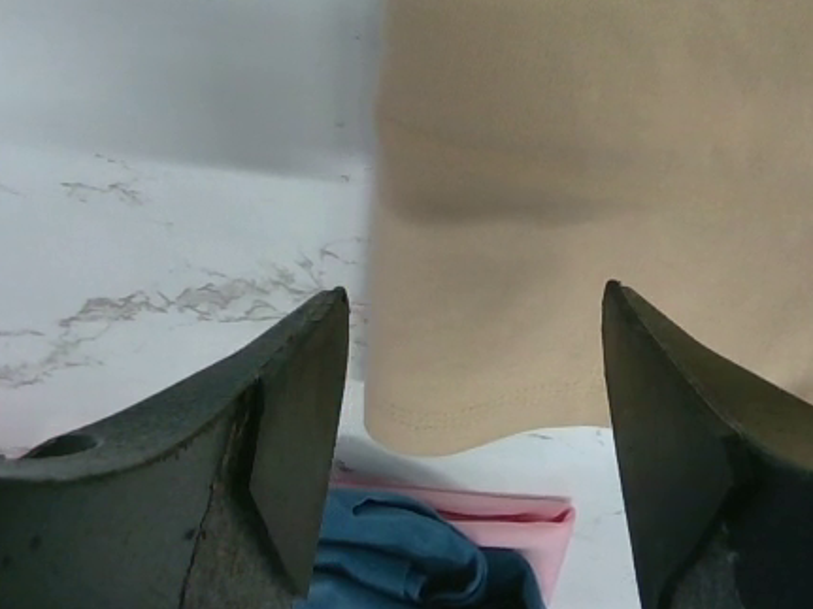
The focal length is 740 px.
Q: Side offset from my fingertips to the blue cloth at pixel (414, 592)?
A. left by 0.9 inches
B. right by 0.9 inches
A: A. left by 0.9 inches
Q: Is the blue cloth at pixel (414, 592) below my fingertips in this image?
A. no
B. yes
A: B. yes
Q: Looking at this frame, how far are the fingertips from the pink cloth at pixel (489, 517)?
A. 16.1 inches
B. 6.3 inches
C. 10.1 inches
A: B. 6.3 inches
